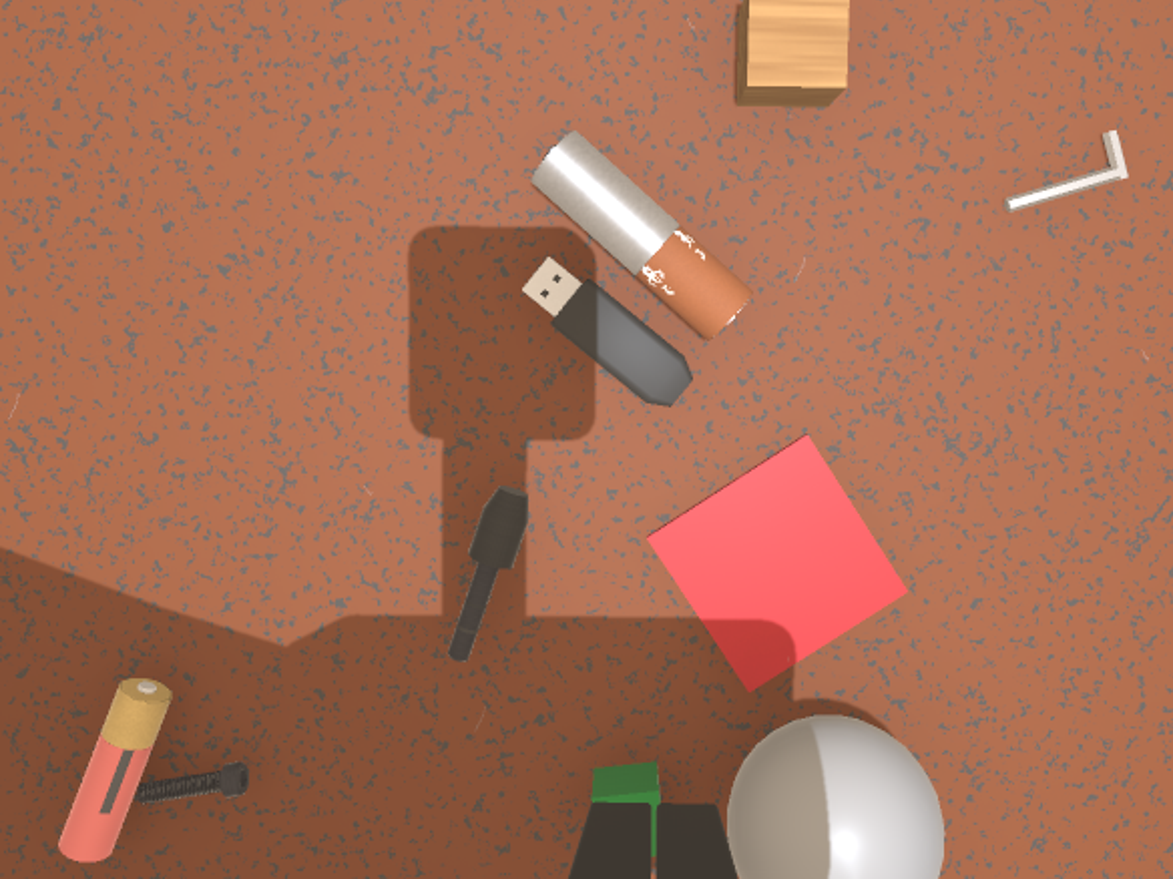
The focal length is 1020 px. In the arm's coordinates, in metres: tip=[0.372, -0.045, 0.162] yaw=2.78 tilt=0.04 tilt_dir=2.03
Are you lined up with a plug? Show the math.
Plug: at (491, 558)
Where the gripper would land: (642, 601)
Error right in the picture ≈ -0.042 m
Error up in the picture ≈ 0.015 m
Picture right, in the arm's axes = (cos(yaw), sin(yaw)) = (cos(2.78), sin(2.78)) = (-0.935, 0.354)
Picture up, in the arm's axes = (-sin(yaw), cos(yaw)) = (-0.354, -0.935)
Move = error right * picture right + error up * picture up = -0.042 * (-0.935, 0.354) + 0.015 * (-0.354, -0.935) = (0.034, -0.029) m
New position = tip + move = (0.372, -0.045) + (0.034, -0.029) = (0.406, -0.074) m
Distance to move = sqrt(0.034^2 + (-0.029)^2) = 0.045 m
Lined up (within 0.02 m)? 0.045 >= 0.02, so no
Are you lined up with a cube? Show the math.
Cube: at (792, 45)
Where the gripper would land: (642, 601)
Error right in the picture ≈ 0.037 m
Error up in the picture ≈ 0.151 m
Picture right, in the arm's axes = (cos(yaw), sin(yaw)) = (cos(2.78), sin(2.78)) = (-0.935, 0.354)
Picture up, in the arm's axes = (-sin(yaw), cos(yaw)) = (-0.354, -0.935)
Move = error right * picture right + error up * picture up = 0.037 * (-0.935, 0.354) + 0.151 * (-0.354, -0.935) = (-0.088, -0.128) m
New position = tip + move = (0.372, -0.045) + (-0.088, -0.128) = (0.284, -0.173) m
Distance to move = sqrt((-0.088)^2 + (-0.128)^2) = 0.155 m
Lined up (within 0.02 m)? 0.155 >= 0.02, so no
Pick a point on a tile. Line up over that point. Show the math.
Tile: at (778, 562)
Where the gripper would land: (642, 601)
Error right in the picture ≈ 0.038 m
Error up in the picture ≈ 0.011 m
Picture right, in the arm's axes = (cos(yaw), sin(yaw)) = (cos(2.78), sin(2.78)) = (-0.935, 0.354)
Picture up, in the arm's axes = (-sin(yaw), cos(yaw)) = (-0.354, -0.935)
Move = error right * picture right + error up * picture up = 0.038 * (-0.935, 0.354) + 0.011 * (-0.354, -0.935) = (-0.039, 0.003) m
New position = tip + move = (0.372, -0.045) + (-0.039, 0.003) = (0.333, -0.042) m
Distance to move = sqrt((-0.039)^2 + 0.003^2) = 0.039 m
Already lined up (within 0.02 m)? 0.039 >= 0.02, so no
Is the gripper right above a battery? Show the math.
Battery: at (641, 235)
Where the gripper would land: (642, 601)
Error right in the picture ≈ -0.002 m
Error up in the picture ≈ 0.103 m
Picture right, in the arm's axes = (cos(yaw), sin(yaw)) = (cos(2.78), sin(2.78)) = (-0.935, 0.354)
Picture up, in the arm's axes = (-sin(yaw), cos(yaw)) = (-0.354, -0.935)
Move = error right * picture right + error up * picture up = -0.002 * (-0.935, 0.354) + 0.103 * (-0.354, -0.935) = (-0.035, -0.097) m
New position = tip + move = (0.372, -0.045) + (-0.035, -0.097) = (0.337, -0.142) m
Distance to move = sqrt((-0.035)^2 + (-0.097)^2) = 0.103 m
Lined up (within 0.02 m)? 0.103 >= 0.02, so no
